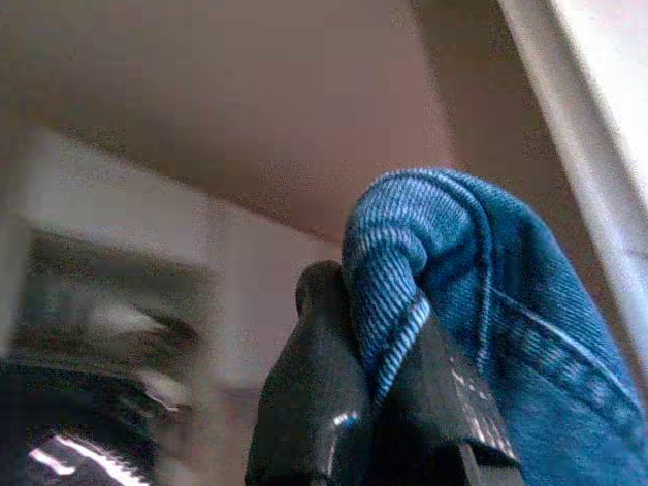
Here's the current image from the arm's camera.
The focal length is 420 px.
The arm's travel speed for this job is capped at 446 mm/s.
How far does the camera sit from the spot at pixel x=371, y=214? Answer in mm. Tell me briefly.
It's about 77 mm away.
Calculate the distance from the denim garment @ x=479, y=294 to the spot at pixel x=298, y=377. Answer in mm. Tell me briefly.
Roughly 51 mm.
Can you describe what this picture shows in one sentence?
A black gripper holds up a folded piece of blue denim in a blurry indoor scene with pale walls and a dark, cluttered area at the lower left.
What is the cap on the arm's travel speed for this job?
The arm's travel speed is capped at 446 mm/s.
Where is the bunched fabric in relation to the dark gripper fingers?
The fabric is pinched between the tips of the dark gripper fingers.
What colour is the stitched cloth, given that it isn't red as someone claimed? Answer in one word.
Blue
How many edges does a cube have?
A cube has twelve edges.
